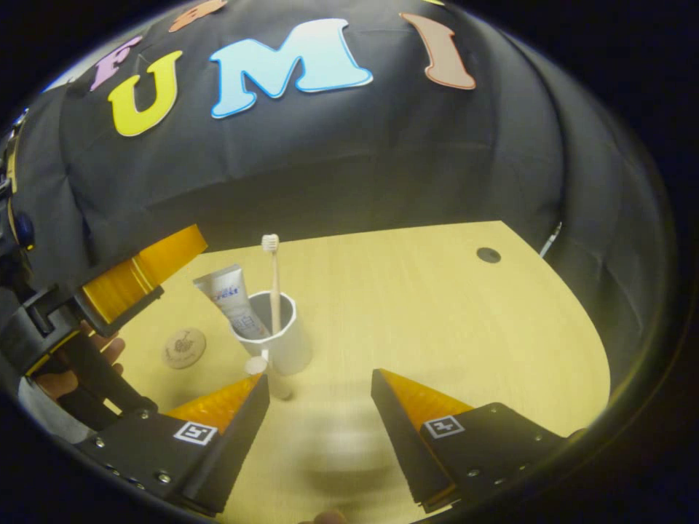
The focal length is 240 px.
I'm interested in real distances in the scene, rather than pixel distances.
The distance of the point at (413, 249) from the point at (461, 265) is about 10.8 centimeters.
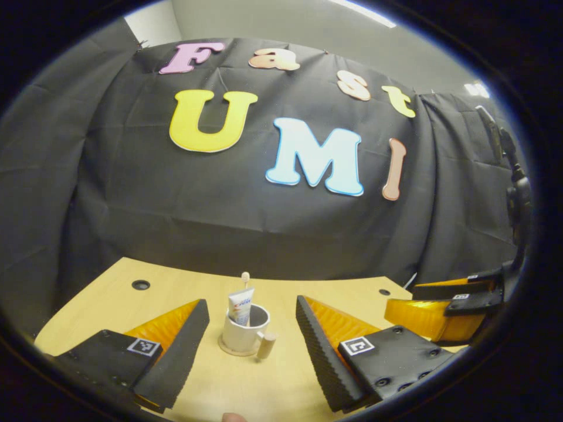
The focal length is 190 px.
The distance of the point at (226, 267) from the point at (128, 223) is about 44.8 centimeters.
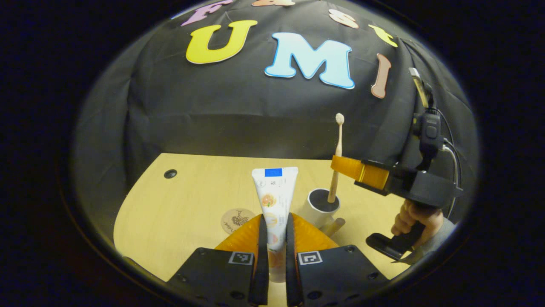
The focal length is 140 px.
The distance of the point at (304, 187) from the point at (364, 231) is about 28.0 centimeters.
